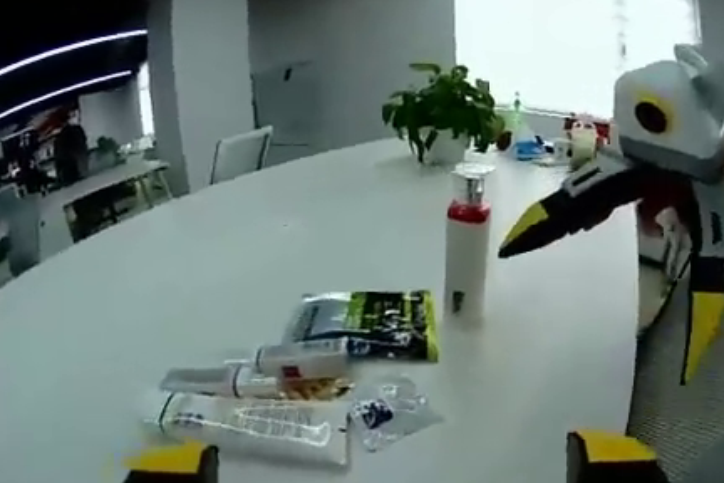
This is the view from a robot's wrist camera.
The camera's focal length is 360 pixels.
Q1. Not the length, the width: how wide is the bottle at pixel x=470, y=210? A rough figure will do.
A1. Around 4 cm across.

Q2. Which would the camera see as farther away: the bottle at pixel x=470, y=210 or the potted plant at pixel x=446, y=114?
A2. The potted plant is more distant.

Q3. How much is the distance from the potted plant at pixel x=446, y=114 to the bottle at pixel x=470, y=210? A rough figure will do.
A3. roughly 75 cm

